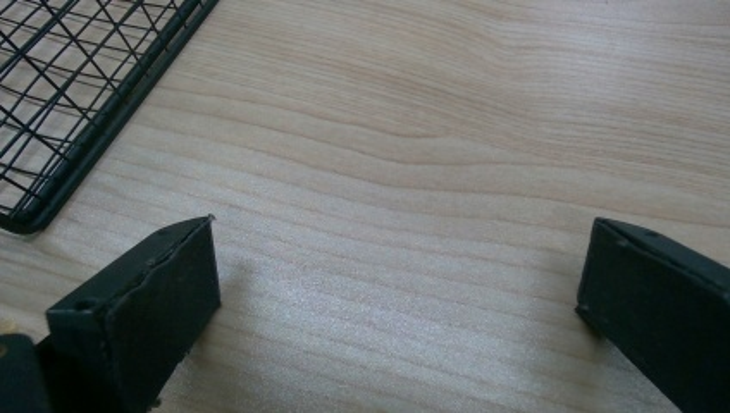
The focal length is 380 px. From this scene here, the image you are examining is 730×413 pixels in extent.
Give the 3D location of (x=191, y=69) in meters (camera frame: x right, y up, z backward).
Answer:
(-0.061, 0.049, -0.132)

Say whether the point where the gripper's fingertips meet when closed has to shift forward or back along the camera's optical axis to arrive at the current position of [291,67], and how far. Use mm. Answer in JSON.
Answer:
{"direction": "forward", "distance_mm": 20}

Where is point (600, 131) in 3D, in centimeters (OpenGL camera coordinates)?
(7.6, 2.4, -11.9)

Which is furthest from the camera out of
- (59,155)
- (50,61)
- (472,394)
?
(50,61)

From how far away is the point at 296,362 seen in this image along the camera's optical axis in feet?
0.291

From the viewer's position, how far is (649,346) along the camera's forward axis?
0.223 feet

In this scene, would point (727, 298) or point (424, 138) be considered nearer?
point (727, 298)

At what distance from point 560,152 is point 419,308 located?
2.64 inches

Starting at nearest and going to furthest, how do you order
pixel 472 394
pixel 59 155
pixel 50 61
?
pixel 472 394
pixel 59 155
pixel 50 61

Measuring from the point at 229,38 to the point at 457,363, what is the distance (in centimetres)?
13.4

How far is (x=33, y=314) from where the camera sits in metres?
0.094

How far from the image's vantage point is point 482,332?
9.2 centimetres

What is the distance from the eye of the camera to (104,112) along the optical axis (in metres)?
0.119

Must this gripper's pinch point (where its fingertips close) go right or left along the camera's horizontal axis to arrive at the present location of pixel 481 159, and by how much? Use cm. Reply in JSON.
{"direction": "right", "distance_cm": 2.7}

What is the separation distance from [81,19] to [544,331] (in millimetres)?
190

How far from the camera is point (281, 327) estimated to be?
0.303ft

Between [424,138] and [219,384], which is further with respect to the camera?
[424,138]

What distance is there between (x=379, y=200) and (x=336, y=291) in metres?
0.029

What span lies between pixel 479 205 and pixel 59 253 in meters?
0.117

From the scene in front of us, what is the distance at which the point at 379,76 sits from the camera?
0.131m

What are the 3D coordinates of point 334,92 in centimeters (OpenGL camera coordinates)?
(-1.0, 3.9, -12.7)

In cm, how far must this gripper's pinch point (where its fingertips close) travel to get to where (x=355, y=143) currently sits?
2.9

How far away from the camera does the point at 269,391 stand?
0.086 m

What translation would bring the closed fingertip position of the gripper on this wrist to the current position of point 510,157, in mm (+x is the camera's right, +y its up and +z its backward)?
(36, 22, -3)

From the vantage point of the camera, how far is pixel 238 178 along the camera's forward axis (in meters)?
0.112

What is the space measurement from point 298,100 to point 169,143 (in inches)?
1.70

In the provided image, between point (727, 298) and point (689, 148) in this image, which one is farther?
point (689, 148)
